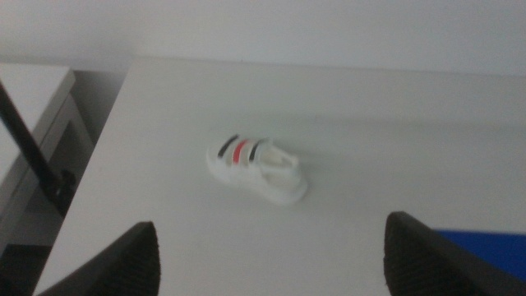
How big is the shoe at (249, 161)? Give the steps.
Actual size ~ 11.3 cm
Edge pixels: (218, 149), (307, 185)
Size in pixels = sqrt((307 - 218)**2 + (185 - 149)**2) = 96 px
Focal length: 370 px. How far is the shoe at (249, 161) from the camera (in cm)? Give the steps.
Distance from the camera = focal length * actual size / size in pixels = 370 * 11.3 / 96 = 43.6 cm
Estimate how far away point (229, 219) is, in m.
0.414
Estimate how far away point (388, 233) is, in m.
0.114
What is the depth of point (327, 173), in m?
0.461
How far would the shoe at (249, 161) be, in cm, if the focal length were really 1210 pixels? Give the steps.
Distance from the camera = focal length * actual size / size in pixels = 1210 * 11.3 / 96 = 142.4 cm
